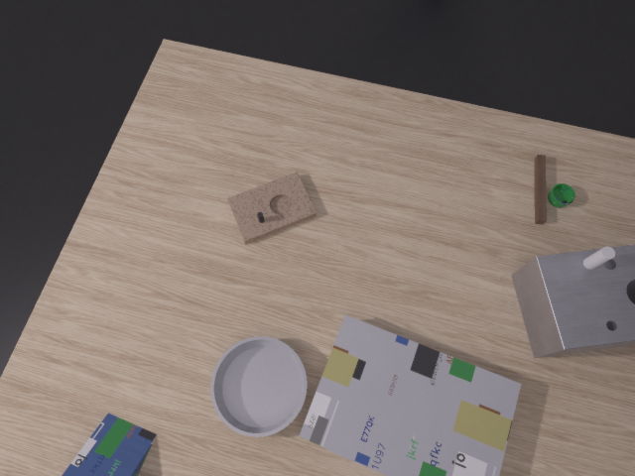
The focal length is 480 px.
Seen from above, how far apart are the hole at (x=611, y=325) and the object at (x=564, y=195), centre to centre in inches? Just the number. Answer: 7
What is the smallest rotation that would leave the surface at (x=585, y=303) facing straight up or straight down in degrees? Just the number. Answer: 0
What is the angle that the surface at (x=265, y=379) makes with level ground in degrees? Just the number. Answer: 0
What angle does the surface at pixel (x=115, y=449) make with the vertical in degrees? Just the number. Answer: 62
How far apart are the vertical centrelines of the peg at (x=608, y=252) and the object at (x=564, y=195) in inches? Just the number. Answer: 5
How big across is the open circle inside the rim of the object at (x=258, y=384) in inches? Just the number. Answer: 4
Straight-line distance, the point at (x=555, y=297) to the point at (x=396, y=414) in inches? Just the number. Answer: 9
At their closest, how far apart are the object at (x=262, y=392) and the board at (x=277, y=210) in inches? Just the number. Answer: 5
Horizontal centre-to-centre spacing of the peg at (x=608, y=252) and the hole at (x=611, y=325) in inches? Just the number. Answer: 3
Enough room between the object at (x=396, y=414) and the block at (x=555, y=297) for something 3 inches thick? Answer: no
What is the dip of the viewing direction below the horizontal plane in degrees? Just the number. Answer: 69
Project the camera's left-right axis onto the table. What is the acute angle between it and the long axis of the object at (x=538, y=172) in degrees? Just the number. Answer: 81
